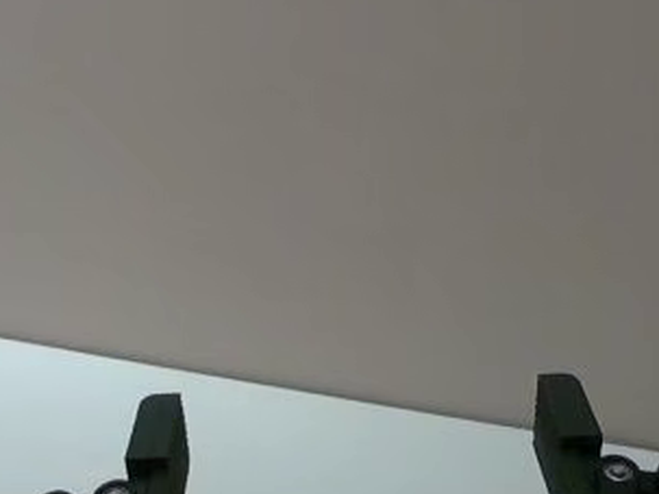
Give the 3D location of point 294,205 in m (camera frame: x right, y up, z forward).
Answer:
(-0.016, 0.020, 0.401)

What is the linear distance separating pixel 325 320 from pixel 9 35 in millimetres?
206

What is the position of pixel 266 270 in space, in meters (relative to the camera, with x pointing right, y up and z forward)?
(-0.031, -0.011, 0.422)

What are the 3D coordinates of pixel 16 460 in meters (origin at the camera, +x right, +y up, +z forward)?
(-0.141, -0.095, 0.399)

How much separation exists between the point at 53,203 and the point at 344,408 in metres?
0.182

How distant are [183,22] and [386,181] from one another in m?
0.115

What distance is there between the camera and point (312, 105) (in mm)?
374

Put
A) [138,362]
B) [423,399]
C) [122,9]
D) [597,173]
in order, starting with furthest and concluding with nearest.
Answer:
[138,362] > [423,399] > [122,9] > [597,173]

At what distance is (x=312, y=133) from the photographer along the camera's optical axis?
1.249 feet

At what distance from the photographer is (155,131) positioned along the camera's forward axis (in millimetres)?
406

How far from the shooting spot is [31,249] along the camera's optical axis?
0.462 m

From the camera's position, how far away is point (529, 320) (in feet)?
1.274

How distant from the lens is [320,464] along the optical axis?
39.3 centimetres

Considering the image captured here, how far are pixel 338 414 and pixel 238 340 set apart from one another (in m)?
0.065

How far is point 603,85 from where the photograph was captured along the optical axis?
0.330 metres

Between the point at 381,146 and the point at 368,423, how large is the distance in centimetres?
13.4

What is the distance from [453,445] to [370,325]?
0.066 m

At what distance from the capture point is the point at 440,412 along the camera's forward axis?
426mm

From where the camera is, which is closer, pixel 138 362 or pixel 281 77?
pixel 281 77

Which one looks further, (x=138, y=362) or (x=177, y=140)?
(x=138, y=362)

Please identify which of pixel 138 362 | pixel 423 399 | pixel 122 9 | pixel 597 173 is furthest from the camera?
pixel 138 362

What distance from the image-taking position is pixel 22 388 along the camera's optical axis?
1.466 feet
